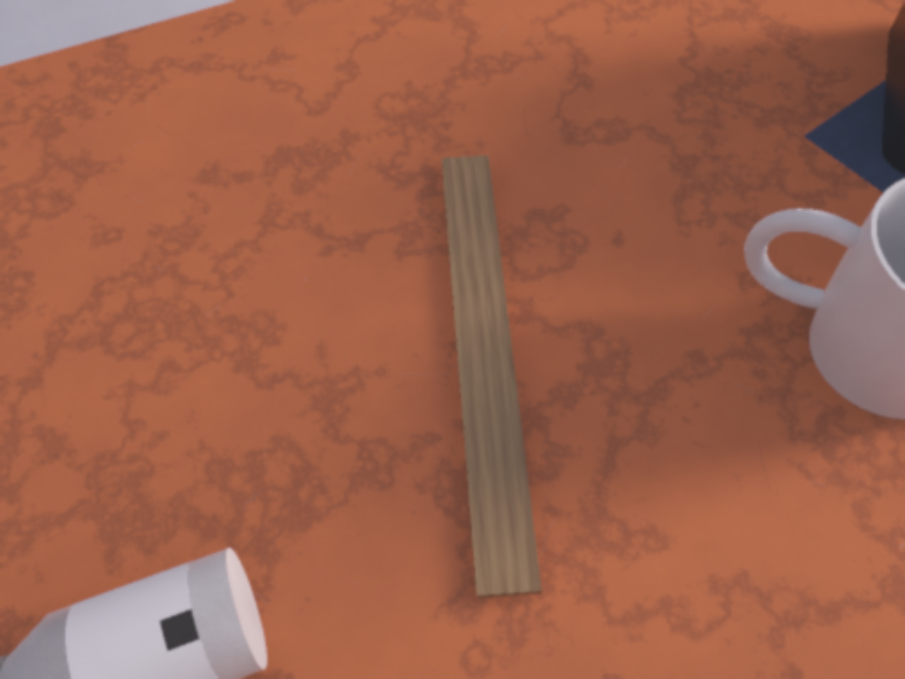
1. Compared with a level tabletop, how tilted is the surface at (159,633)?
~12°.
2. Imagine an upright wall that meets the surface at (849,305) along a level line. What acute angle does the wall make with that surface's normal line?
~88°.
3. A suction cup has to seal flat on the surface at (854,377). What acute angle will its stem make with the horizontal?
~5°.
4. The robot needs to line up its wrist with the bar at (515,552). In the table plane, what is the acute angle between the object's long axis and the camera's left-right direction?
~86°.
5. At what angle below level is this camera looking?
~59°.
